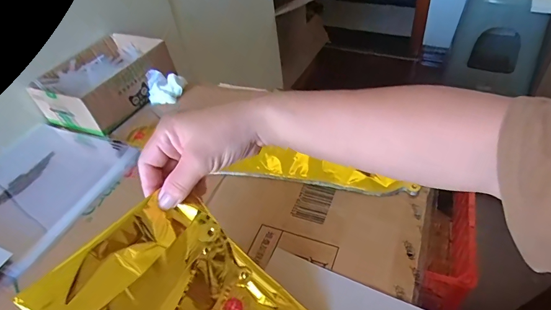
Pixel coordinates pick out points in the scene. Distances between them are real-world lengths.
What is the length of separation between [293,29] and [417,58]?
812mm

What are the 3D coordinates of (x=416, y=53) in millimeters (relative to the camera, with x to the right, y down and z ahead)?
(848, -615, 2125)

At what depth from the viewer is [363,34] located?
236.0 cm

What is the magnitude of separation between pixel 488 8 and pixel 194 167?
1.719 meters

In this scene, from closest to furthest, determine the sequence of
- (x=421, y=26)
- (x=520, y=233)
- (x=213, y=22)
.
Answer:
1. (x=520, y=233)
2. (x=213, y=22)
3. (x=421, y=26)

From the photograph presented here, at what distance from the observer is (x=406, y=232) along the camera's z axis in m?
0.387

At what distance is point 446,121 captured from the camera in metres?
0.275

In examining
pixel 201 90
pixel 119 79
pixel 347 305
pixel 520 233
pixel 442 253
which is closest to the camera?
pixel 520 233

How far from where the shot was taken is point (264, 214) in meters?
0.457

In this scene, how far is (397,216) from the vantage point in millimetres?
402

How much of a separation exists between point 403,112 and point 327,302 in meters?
0.198

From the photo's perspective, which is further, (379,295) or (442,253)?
(442,253)

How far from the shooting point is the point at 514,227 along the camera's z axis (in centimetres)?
25.9

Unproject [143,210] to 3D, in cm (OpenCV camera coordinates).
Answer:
(-10.7, 4.5, 30.0)

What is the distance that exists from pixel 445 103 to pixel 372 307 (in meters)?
0.199

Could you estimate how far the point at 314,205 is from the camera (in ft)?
1.380

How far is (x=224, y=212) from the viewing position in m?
0.461

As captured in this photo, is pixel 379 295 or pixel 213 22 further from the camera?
pixel 213 22

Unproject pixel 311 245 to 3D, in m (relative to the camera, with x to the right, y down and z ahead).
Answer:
(0.038, 0.097, 0.383)

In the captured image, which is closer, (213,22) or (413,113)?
(413,113)

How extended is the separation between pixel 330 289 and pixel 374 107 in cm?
18.4

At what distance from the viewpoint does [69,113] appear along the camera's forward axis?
0.558m

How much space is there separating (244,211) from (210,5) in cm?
117.7
